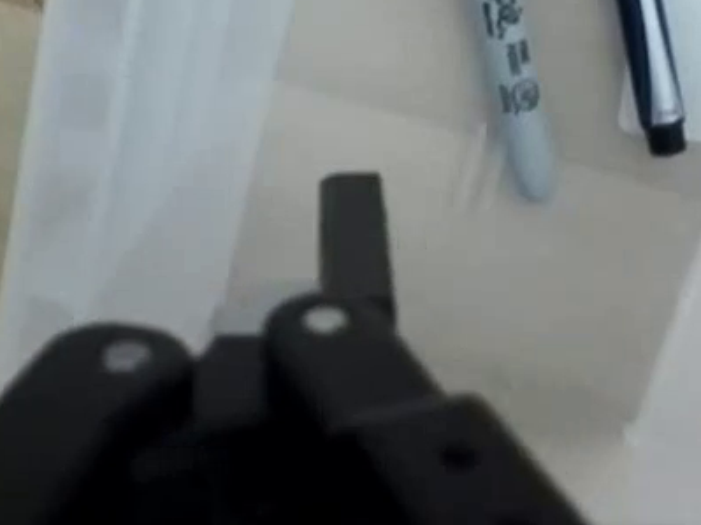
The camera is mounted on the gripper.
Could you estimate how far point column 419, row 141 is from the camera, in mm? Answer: 310 millimetres.
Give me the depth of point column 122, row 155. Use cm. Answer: 20.4 centimetres.
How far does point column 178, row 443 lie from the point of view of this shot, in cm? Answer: 11.5 centimetres.
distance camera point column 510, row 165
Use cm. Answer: 30.4 centimetres.
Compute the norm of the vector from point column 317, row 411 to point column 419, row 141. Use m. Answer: 0.204 metres.
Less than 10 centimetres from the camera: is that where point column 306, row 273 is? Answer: No.
